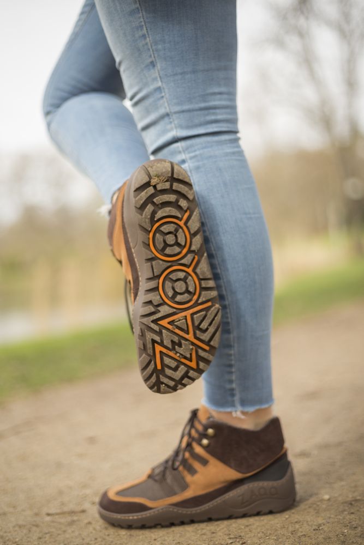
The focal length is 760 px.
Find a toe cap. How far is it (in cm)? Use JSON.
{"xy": [121, 505], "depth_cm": 97.7}
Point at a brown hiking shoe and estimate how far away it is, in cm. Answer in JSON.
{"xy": [166, 275], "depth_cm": 87.7}
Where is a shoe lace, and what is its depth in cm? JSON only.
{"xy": [180, 447], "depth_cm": 101.1}
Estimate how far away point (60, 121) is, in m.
1.075
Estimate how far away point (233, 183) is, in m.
0.930
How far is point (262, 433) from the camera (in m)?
0.972
